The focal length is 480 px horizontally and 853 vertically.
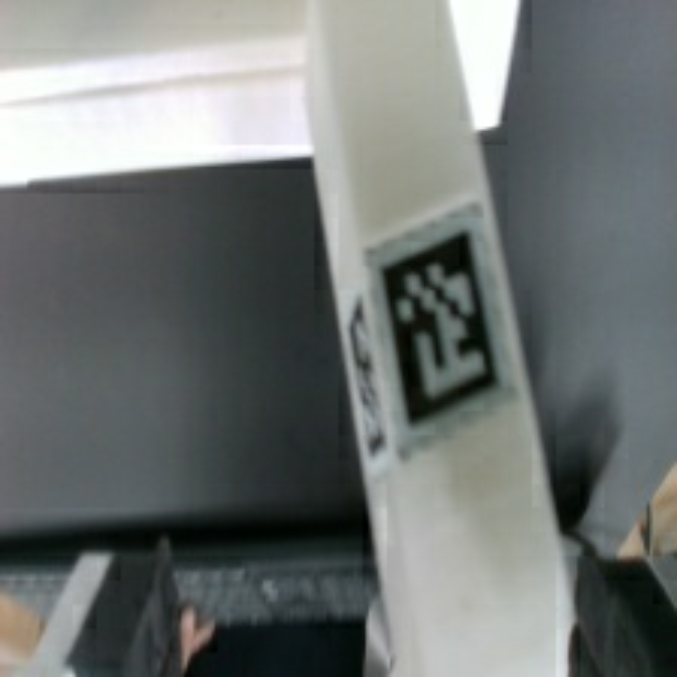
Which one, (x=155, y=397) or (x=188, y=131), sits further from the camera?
(x=155, y=397)

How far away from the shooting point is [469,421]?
0.319 feet

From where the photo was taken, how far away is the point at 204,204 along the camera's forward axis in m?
0.230

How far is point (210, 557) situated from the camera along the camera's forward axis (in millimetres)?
455

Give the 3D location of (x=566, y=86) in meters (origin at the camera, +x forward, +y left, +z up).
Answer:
(0.192, -0.089, 0.056)

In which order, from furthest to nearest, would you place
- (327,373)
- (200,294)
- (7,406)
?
1. (7,406)
2. (327,373)
3. (200,294)

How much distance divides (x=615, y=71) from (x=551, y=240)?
6.1cm

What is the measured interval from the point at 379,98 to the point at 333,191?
0.018 m

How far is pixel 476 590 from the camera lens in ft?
0.304

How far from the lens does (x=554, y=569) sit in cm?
9.4

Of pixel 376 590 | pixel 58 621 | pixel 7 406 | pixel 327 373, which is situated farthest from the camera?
pixel 376 590

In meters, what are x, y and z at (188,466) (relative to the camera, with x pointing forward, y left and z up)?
(0.384, 0.124, -0.061)

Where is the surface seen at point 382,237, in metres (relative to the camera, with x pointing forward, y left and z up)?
(0.100, -0.008, 0.011)

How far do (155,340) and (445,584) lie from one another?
0.243 meters

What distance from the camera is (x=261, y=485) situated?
1.315 feet

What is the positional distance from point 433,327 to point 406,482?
0.062 feet

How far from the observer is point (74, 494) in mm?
415

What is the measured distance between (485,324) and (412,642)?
3.9cm

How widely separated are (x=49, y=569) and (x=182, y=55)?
0.452 m

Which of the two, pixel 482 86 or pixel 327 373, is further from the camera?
pixel 327 373

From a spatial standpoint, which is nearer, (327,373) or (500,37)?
(500,37)

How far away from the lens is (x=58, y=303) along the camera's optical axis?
275 mm

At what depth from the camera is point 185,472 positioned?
1.282ft
